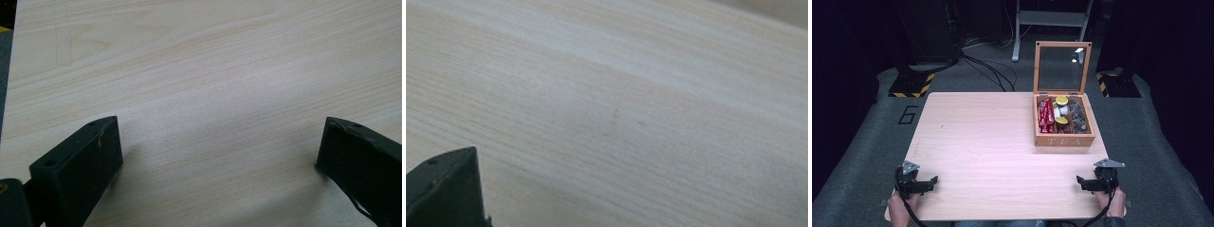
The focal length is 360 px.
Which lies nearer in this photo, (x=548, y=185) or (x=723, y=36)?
(x=548, y=185)

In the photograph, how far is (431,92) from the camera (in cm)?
13.9

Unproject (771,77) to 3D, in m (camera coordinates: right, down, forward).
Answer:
(0.062, -0.013, 0.134)

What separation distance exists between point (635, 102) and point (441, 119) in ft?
0.24

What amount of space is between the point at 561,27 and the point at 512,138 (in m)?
0.05

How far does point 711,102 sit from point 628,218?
0.170 feet

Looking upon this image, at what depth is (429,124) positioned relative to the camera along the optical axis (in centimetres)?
13.3

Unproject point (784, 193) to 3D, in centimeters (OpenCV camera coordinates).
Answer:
(5.8, 2.6, 11.3)

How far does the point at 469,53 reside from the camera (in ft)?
0.48

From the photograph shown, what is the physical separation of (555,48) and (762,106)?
83 millimetres

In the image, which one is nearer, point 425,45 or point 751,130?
point 751,130

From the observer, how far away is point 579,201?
116 millimetres

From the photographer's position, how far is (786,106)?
0.13 m

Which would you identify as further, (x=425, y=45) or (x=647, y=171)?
(x=425, y=45)

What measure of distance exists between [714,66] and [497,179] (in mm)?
90

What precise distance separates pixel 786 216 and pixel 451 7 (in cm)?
15.6

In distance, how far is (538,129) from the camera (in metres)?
0.13

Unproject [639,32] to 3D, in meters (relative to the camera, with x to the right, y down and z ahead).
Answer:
(0.013, -0.033, 0.148)

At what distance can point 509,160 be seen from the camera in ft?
0.41

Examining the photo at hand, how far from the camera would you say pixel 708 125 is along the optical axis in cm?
12.6

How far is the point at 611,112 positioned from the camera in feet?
0.43
